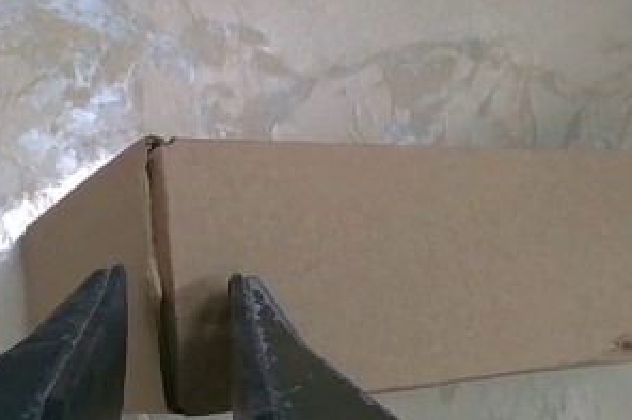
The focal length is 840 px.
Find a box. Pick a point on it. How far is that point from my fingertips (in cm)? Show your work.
Where the fingertips would meet: at (176, 293), depth: about 14.8 cm
Box: at (425, 265), depth: about 17.3 cm
Ahead = object depth - fingertip depth = 17.3 - 14.8 = 2.5 cm
Right of the fingertips: about 5.0 cm
Down from the fingertips: about -0.2 cm
Total distance = sqrt(ahead^2 + right^2 + down^2) = sqrt(2.5^2 + 5.0^2 + (-0.2)^2) = 5.6 cm
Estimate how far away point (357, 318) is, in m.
0.162
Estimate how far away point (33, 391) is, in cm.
9.2
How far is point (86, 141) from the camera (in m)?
0.254
